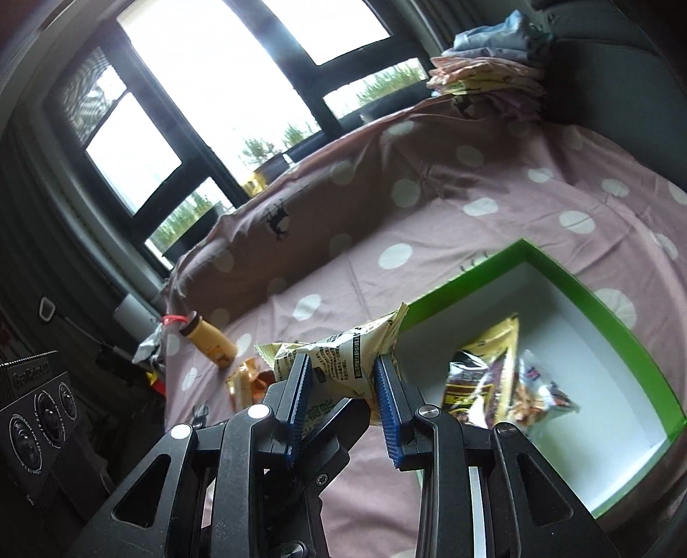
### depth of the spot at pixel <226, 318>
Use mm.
It's 699 mm away.

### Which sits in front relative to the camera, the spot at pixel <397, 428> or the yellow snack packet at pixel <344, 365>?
It looks like the spot at pixel <397, 428> is nearer.

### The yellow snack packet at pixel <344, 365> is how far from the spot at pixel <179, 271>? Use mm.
That's roughly 832 mm.

